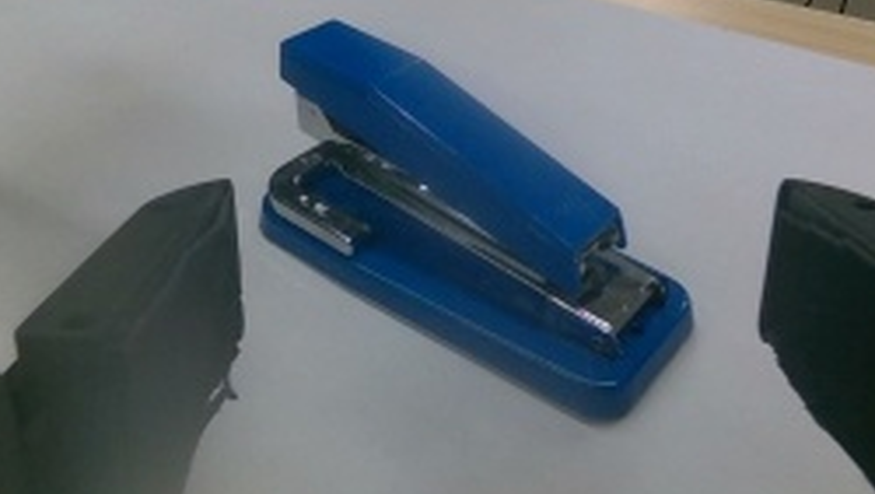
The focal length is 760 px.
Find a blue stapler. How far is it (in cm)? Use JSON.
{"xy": [425, 204], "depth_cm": 21.5}
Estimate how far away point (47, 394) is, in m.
0.066
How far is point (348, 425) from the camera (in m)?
0.185
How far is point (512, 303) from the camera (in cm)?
19.9
